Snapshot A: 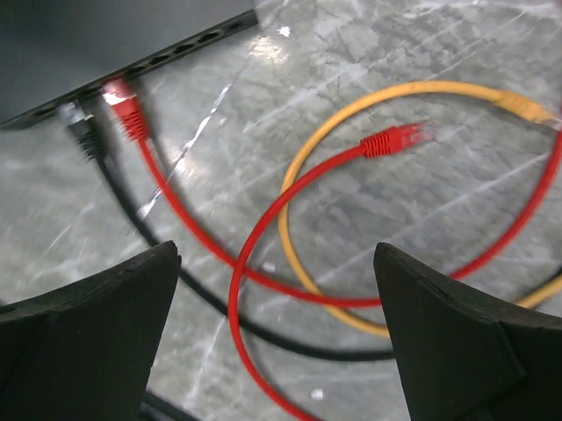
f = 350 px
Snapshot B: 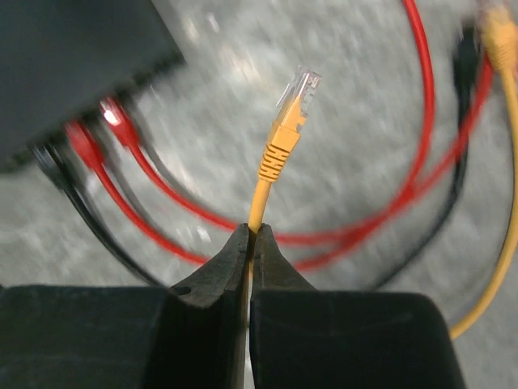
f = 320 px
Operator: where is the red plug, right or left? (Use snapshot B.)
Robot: left
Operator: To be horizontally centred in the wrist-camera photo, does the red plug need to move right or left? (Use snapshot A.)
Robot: left
